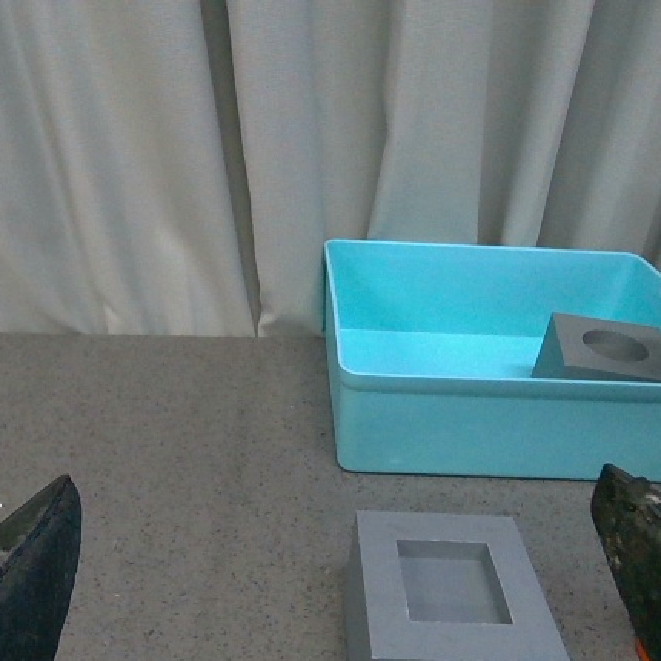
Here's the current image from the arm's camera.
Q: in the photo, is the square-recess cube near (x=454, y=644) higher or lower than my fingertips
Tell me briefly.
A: In the photo, the square-recess cube near (x=454, y=644) appears lower than the fingertips.
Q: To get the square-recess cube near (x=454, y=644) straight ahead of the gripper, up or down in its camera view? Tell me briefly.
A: Direction: down.
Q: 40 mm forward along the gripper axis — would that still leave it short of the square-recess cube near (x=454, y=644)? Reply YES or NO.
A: YES
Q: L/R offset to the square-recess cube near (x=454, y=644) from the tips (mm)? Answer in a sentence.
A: My estimate is 75 mm to the right.
